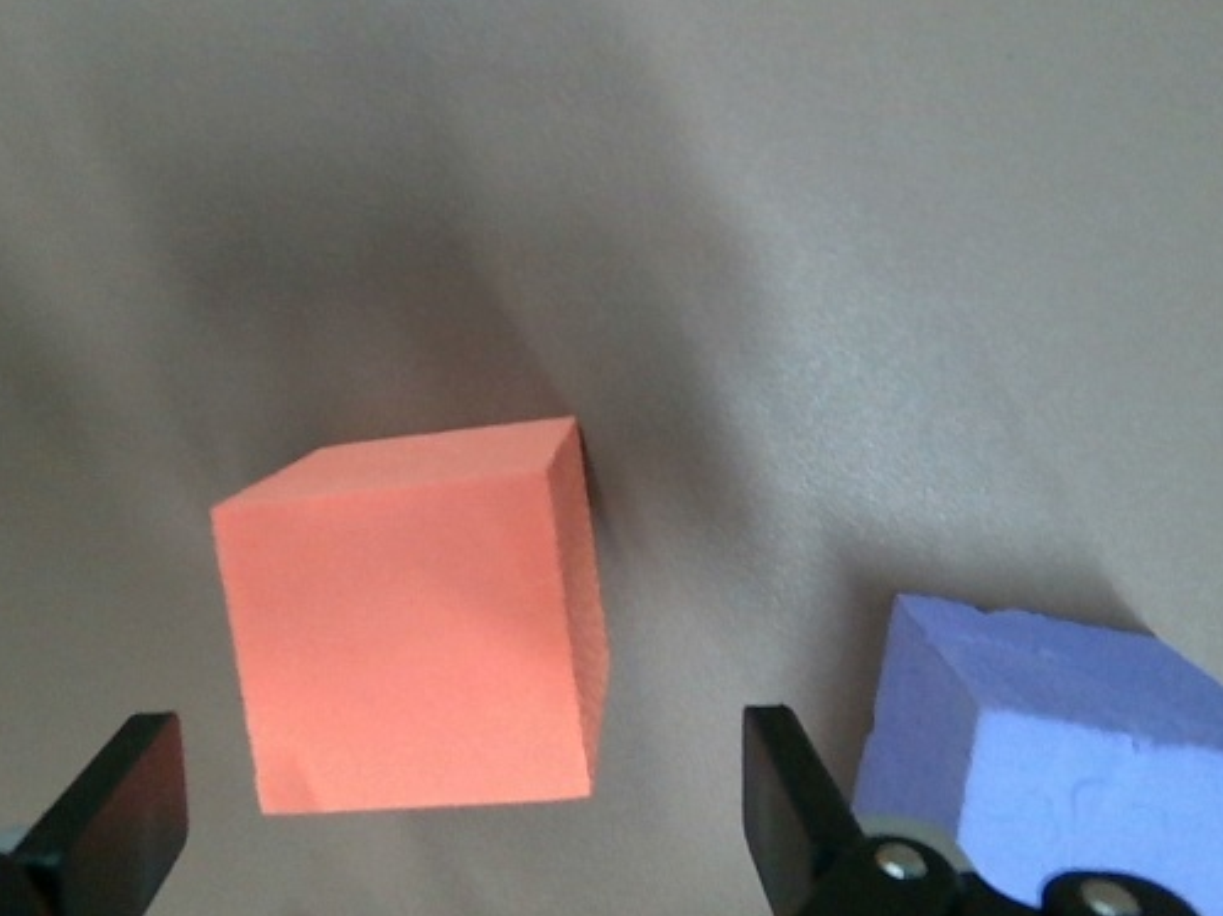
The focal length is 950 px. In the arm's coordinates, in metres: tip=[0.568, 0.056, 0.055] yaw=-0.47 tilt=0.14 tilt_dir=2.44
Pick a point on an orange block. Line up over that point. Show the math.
Orange block: at (411, 580)
Going straight down, the gripper lands at: (466, 720)
Offset right in the image ≈ -0.007 m
Offset up in the image ≈ 0.027 m
Image right, in the arm's axes = (cos(yaw), sin(yaw)) = (cos(-0.47), sin(-0.47)) = (0.892, -0.453)
Image up, in the arm's axes = (-sin(yaw), cos(yaw)) = (0.453, 0.892)
Move = offset right × image right + offset up × image up = -0.007 × (0.892, -0.453) + 0.027 × (0.453, 0.892) = (0.006, 0.027) m
New position = tip + move = (0.568, 0.056) + (0.006, 0.027) = (0.574, 0.083) m
Distance to move = √(0.006² + 0.027²) = 0.028 m
Already lined up (within 0.02 m)? 0.028 ≥ 0.02, so no
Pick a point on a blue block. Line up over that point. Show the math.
Blue block: at (1059, 745)
Going straight down, the gripper lands at: (466, 720)
Offset right in the image ≈ 0.100 m
Offset up in the image ≈ -0.004 m
Image right, in the arm's axes = (cos(yaw), sin(yaw)) = (cos(-0.47), sin(-0.47)) = (0.892, -0.453)
Image up, in the arm's axes = (-sin(yaw), cos(yaw)) = (0.453, 0.892)
Move = offset right × image right + offset up × image up = 0.100 × (0.892, -0.453) + (-0.004) × (0.453, 0.892) = (0.087, -0.049) m
New position = tip + move = (0.568, 0.056) + (0.087, -0.049) = (0.655, 0.007) m
Distance to move = √(0.087² + (-0.049)²) = 0.100 m
Already lined up (within 0.02 m)? 0.100 ≥ 0.02, so no
